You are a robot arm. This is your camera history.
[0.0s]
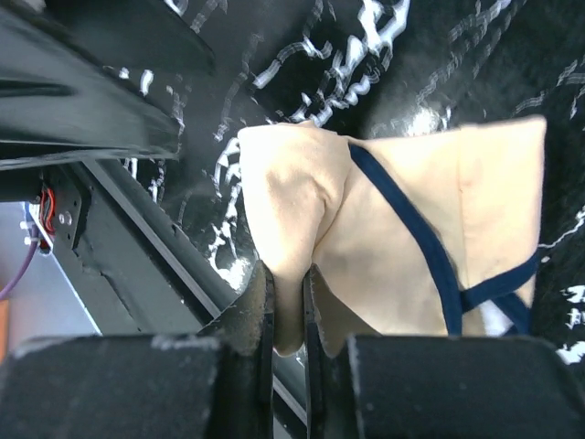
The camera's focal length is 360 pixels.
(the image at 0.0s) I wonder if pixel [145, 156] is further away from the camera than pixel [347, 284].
No.
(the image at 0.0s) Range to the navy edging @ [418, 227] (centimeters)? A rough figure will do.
Approximately 14 cm.
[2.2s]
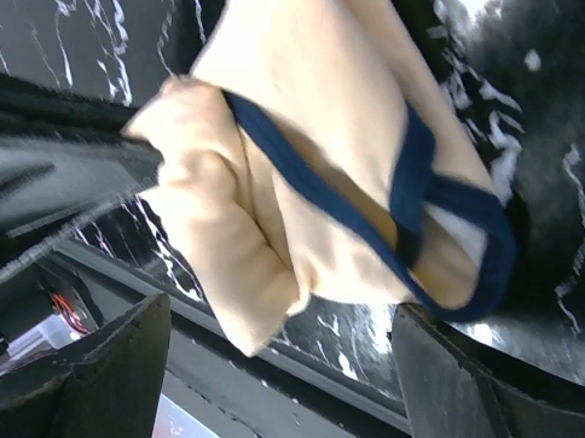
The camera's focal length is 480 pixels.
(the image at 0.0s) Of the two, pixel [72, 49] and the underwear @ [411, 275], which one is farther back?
The underwear @ [411, 275].
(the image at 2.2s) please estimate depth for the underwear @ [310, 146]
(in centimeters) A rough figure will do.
Approximately 12 cm.
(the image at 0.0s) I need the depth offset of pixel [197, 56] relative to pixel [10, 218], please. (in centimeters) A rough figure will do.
Approximately -31 cm.
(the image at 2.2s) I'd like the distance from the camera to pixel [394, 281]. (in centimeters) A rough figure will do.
Approximately 13 cm.
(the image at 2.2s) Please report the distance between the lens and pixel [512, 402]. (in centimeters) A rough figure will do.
Approximately 7 cm.
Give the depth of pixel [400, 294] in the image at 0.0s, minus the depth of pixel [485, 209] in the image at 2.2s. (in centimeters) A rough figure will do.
4 cm.
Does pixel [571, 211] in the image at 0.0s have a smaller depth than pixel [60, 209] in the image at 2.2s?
Yes.
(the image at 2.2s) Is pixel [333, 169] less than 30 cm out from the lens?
Yes.
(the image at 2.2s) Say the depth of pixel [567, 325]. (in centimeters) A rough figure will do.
Approximately 11 cm.
